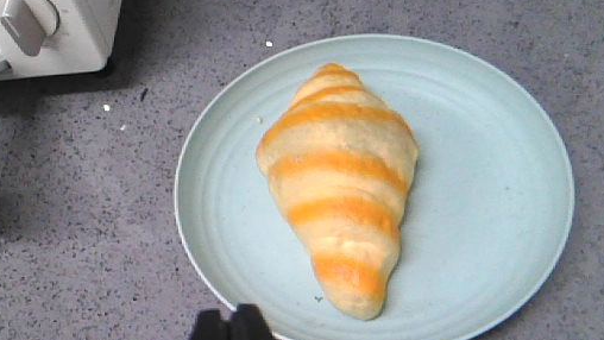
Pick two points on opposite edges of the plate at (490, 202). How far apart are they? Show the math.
Physical size ≈ 19.3 cm
Edge pixels: (175, 196), (573, 196)
Apparent size = 573 − 175 = 398 px
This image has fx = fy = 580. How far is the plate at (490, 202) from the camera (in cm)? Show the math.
Distance from the camera = focal length × physical size ÷ apparent size = 580 × 19.3 ÷ 398 = 28.1 cm
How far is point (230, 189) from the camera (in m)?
0.336
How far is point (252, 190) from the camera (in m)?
0.334
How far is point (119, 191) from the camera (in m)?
0.355
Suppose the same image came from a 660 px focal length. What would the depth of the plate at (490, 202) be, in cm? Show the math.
Distance from the camera = focal length × physical size ÷ apparent size = 660 × 19.3 ÷ 398 = 32.0 cm
